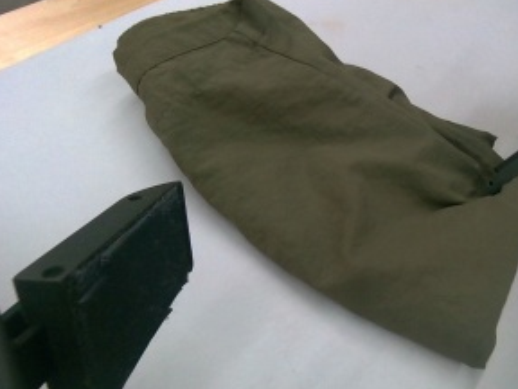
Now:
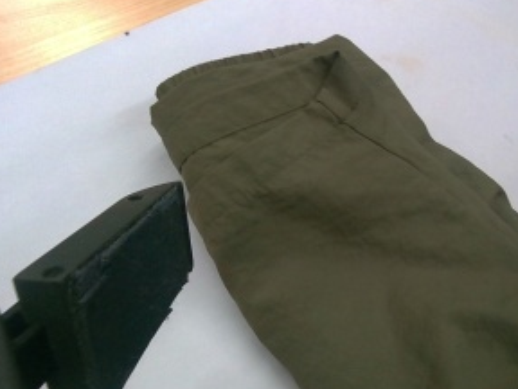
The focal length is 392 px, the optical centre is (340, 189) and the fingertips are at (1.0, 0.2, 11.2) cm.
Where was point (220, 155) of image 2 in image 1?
[163, 72]
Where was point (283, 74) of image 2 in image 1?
[208, 16]
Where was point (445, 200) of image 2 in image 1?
[342, 90]
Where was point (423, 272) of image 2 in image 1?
[331, 143]
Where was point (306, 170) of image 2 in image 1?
[229, 75]
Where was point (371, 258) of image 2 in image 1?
[289, 137]
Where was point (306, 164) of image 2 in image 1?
[231, 76]
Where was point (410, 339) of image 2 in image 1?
[326, 190]
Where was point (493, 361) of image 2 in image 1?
[396, 200]
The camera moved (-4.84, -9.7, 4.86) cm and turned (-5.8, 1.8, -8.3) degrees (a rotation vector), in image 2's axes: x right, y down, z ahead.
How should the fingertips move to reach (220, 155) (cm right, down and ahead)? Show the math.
Match in image 1: (163, 72)
Lens distortion: small
Corrected for the turn = (163, 72) rotated by (5.8, -1.8, 8.3) degrees = (163, -2)
Parallax in y = -2 - 155 = -157 px
Pixels from centre = -2 - 189 = -191 px
Depth = (focal length · move down - pixels from centre · move ahead) / parallax = (392 · (-9.7) - (-191) · 4.86) / (-157) = (-3802.4 - (-928.26)) / (-157) = -2874.14 / (-157) = 18.3 cm
Right of the camera = (x - centre x) · depth / focal length = (220 - 340) · 18.3 / 392 = -5.6 cm
Down from the camera = (y - centre y) · depth / focal length = (155 - 189) · 18.3 / 392 = -1.6 cm
Offset = (right, down, depth) - fingertips = (-5.6, -1.6, 18.3) - (1.0, 0.2, 11.2) = (-6.6, -1.8, 7.1) cm
Between the fingers? no
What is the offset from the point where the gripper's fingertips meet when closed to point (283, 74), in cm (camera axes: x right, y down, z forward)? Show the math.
Match in image 1: (208, 16)
Lens distortion: small
Corrected for the turn = (208, 16) rotated by (5.8, -1.8, 8.3) degrees = (218, -56)
Parallax in y = -56 - 74 = -130 px
Pixels from centre = -56 - 189 = -245 px
Depth = (focal length · move down - pixels from centre · move ahead) / parallax = (392 · (-9.7) - (-245) · 4.86) / (-130) = (-3802.4 - (-1190.7)) / (-130) = -2611.7 / (-130) = 20.1 cm
Right of the camera = (x - centre x) · depth / focal length = (283 - 340) · 20.1 / 392 = -2.9 cm
Down from the camera = (y - centre y) · depth / focal length = (74 - 189) · 20.1 / 392 = -5.9 cm
Offset = (right, down, depth) - fingertips = (-2.9, -5.9, 20.1) - (1.0, 0.2, 11.2) = (-3.9, -6.1, 8.9) cm
Between the fingers? no
